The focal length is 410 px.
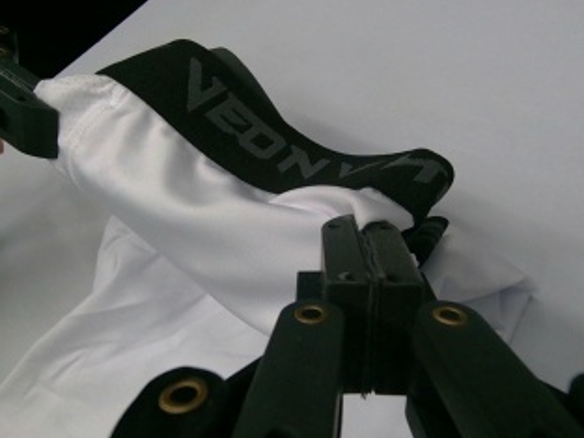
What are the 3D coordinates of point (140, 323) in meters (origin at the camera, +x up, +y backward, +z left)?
(-0.056, -0.223, 0.081)

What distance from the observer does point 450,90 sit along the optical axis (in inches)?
9.04

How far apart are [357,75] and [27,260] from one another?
0.921 ft

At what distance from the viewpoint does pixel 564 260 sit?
154 mm

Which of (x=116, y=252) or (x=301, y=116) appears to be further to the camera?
(x=301, y=116)

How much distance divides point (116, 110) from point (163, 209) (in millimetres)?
48

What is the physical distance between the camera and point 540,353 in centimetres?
14.1

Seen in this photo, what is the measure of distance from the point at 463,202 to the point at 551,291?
0.06 m

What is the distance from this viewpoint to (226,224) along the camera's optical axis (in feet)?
0.45

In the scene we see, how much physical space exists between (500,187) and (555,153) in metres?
0.03

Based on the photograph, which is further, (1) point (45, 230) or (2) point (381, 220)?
(1) point (45, 230)

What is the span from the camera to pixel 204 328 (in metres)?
0.21

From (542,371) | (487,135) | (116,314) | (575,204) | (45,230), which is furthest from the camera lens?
(45,230)

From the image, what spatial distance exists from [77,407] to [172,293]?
0.07 metres

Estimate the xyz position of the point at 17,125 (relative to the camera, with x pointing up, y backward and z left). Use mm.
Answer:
(36, -160, 104)

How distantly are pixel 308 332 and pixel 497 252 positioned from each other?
0.13 meters

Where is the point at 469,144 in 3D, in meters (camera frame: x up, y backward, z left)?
(0.039, -0.204, -0.092)

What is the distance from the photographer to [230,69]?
0.594ft

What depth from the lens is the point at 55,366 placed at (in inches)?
8.81

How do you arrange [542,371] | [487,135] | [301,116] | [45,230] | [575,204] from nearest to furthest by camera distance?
[542,371] → [575,204] → [487,135] → [301,116] → [45,230]

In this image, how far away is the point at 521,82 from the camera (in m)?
0.21

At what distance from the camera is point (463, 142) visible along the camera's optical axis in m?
0.21

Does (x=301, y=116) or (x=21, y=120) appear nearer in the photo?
(x=21, y=120)
